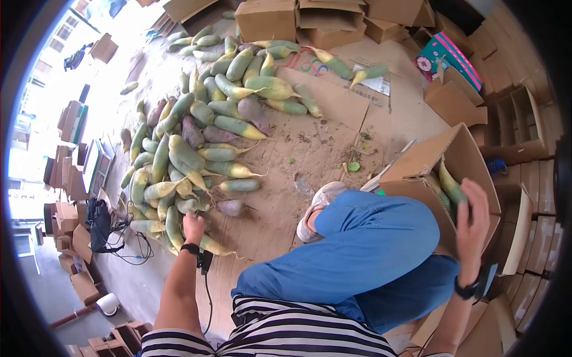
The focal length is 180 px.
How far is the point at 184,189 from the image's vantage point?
1.986ft

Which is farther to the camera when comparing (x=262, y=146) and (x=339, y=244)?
(x=262, y=146)

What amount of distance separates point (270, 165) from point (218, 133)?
0.24 meters

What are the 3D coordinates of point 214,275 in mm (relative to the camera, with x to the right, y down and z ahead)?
(-326, 416, 687)

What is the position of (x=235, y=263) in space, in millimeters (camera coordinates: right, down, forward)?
(-224, 345, 693)

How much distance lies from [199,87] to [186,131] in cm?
20.6

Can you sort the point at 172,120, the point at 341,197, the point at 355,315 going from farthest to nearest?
the point at 172,120, the point at 341,197, the point at 355,315

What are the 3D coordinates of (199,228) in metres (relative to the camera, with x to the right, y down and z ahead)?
(-0.263, 0.141, 0.488)

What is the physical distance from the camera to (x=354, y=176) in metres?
0.69

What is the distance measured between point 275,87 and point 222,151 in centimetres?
30.3

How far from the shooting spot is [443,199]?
43.2 centimetres

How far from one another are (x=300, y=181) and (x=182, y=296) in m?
0.55

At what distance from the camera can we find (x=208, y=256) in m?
0.45

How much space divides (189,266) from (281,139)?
1.796ft

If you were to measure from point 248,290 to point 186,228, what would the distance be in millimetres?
272

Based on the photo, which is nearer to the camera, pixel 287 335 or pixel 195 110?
pixel 287 335

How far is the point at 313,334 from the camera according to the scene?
0.19 m

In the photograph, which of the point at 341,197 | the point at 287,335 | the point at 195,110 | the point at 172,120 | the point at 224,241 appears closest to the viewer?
the point at 287,335

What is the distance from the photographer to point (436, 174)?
0.47 metres

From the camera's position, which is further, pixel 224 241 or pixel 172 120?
pixel 224 241

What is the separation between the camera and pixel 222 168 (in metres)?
0.67

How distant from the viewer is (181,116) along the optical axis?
674 mm

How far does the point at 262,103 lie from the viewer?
0.71 metres
